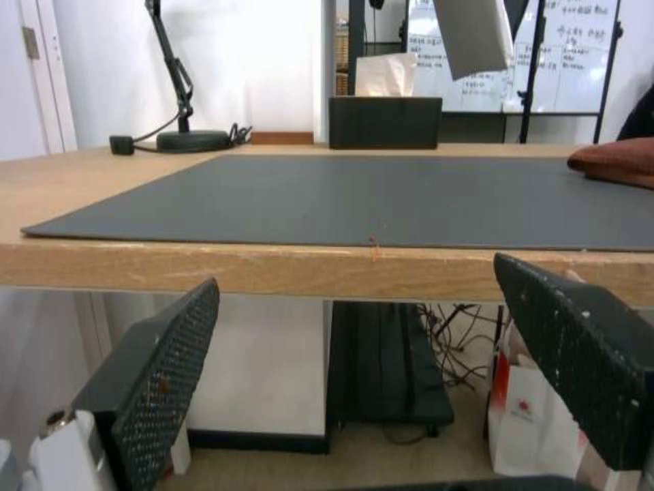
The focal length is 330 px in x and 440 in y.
depth separation the spot at (478, 196) to the spot at (55, 302): 371 mm.
depth separation the spot at (242, 470) to the spot at (515, 119): 1407 mm.
depth separation the spot at (242, 181) to the spot at (83, 347): 368 mm.
the spot at (494, 468) camera distance: 931 mm.
3D distance between the spot at (242, 470) and the spot at (55, 302): 579 mm.
direct distance the spot at (478, 196)–the spot at (242, 181): 271 mm.
